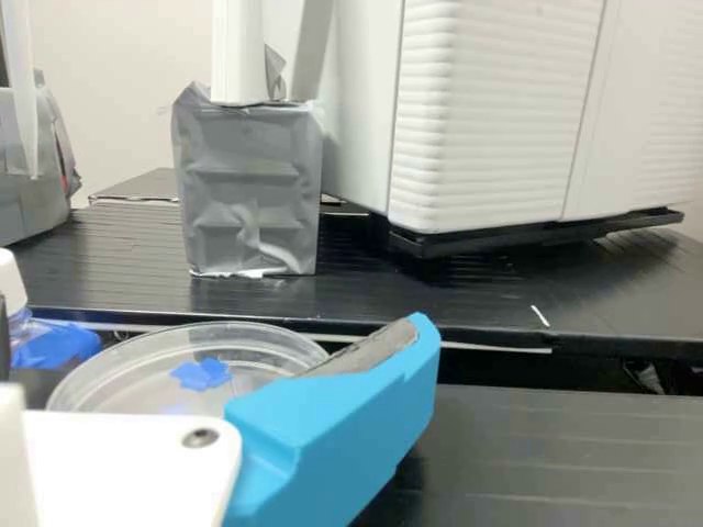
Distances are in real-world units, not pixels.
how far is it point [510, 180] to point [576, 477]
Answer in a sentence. A string stretched from point [510, 180] to point [576, 477] would measure 21.2 centimeters.
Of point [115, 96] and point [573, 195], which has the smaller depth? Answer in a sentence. Of point [115, 96] and point [573, 195], nearest the camera position is point [573, 195].
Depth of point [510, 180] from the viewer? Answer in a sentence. The distance from the camera to point [510, 180] comes out to 31.9 centimeters.
